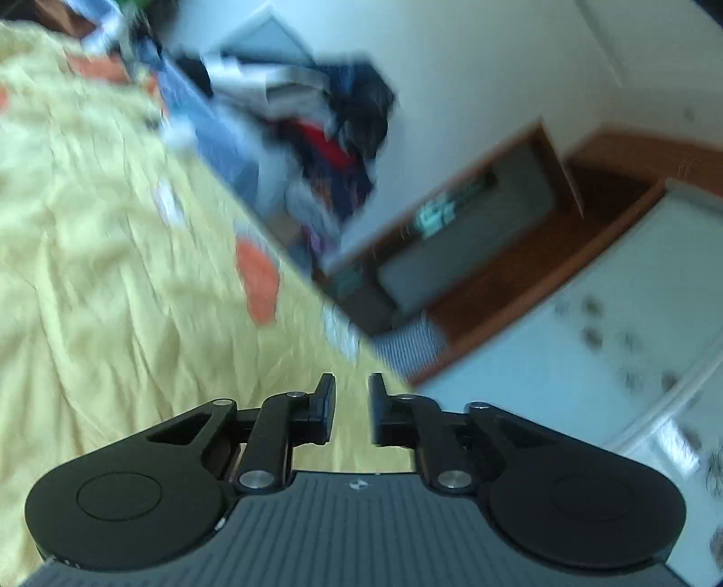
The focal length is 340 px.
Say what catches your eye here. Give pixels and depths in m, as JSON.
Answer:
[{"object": "white cabinet", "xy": [610, 339], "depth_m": 0.970}]

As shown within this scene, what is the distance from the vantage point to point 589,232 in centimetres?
198.1

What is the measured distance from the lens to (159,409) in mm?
183

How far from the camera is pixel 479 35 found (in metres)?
1.587

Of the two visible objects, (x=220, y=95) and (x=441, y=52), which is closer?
(x=220, y=95)

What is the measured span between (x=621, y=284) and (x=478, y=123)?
4.628ft

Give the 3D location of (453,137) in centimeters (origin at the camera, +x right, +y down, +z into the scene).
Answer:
(61.9, -108.0, 193.9)

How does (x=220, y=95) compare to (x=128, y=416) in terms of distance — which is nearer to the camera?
(x=128, y=416)

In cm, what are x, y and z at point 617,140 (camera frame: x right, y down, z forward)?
(183.4, -114.5, 162.5)

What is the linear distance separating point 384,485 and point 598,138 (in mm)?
2861

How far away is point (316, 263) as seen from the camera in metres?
2.285

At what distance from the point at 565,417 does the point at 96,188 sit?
4.079 ft

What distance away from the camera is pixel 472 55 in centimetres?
166.2

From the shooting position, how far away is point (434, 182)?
2.091 metres

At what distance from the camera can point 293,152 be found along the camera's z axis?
154.1 cm

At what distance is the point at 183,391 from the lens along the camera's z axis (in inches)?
8.34

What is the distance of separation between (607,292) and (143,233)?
4.889 feet

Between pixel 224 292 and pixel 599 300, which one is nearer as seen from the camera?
pixel 224 292
